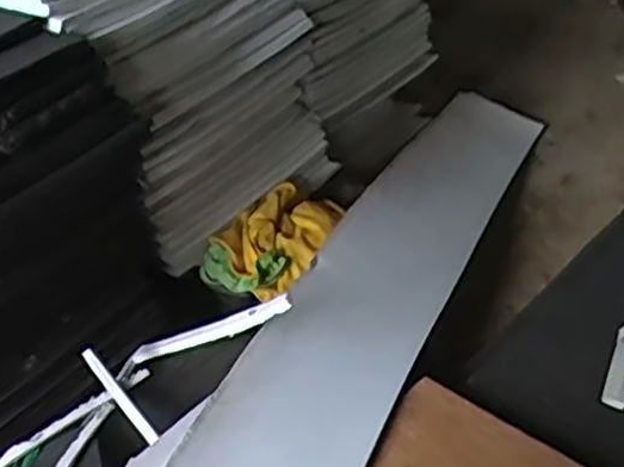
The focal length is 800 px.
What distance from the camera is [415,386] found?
0.851 meters

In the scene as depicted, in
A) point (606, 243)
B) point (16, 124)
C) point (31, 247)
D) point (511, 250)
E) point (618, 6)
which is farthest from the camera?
point (618, 6)

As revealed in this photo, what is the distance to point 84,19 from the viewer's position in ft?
2.535

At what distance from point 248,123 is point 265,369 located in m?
0.340

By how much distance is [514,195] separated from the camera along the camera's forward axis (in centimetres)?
122.4

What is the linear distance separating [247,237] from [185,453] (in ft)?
0.997

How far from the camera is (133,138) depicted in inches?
32.18

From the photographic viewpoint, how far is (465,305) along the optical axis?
1023 mm

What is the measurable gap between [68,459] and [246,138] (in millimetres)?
451

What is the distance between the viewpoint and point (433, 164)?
1158 mm

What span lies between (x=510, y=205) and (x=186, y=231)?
0.500 meters

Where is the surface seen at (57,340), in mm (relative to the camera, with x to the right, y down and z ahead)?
(-276, 116, 870)

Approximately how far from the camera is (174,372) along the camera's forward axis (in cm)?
89.9

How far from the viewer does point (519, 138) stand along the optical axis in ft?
4.386

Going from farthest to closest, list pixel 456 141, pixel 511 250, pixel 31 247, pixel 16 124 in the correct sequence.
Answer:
pixel 456 141
pixel 511 250
pixel 31 247
pixel 16 124

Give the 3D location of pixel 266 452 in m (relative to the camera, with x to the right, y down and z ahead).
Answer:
(-0.045, 0.216, 0.790)

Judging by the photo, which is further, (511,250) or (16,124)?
(511,250)

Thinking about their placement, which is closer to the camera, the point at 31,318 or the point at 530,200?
the point at 31,318

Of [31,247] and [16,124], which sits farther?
[31,247]

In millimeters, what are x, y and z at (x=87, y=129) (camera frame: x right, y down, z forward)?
(-216, -100, 774)

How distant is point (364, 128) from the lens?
1342 millimetres

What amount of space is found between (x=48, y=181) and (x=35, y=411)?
0.251 metres

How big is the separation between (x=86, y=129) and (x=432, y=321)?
17.09 inches
